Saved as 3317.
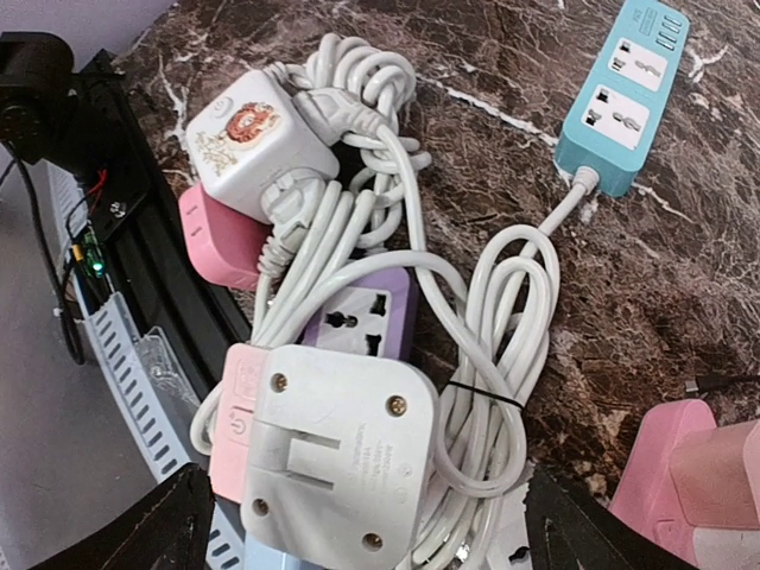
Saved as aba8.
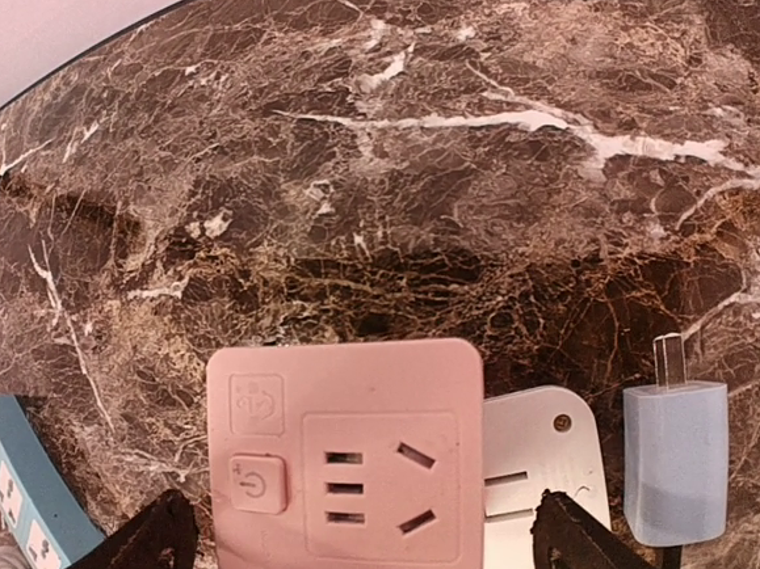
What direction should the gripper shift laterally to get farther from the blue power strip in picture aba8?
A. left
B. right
B. right
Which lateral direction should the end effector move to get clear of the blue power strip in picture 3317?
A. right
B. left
B. left
